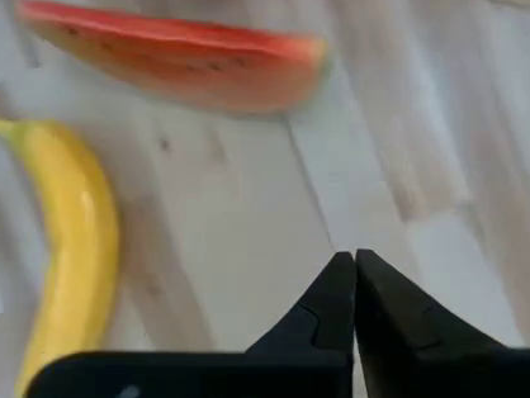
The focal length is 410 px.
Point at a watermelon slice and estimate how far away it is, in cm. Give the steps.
Pixel: (227, 69)
Edges: (55, 44), (318, 80)
Apparent size = sqrt((318 - 55)^2 + (80 - 44)^2) = 265 px
Actual size ≈ 14.1 cm
Distance = focal length * actual size / apparent size = 410 * 14.1 / 265 = 21.8 cm
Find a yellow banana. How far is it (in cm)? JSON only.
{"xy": [64, 170], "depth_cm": 23.3}
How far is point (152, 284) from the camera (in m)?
0.262
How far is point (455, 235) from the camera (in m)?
0.245
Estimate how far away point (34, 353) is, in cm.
23.5
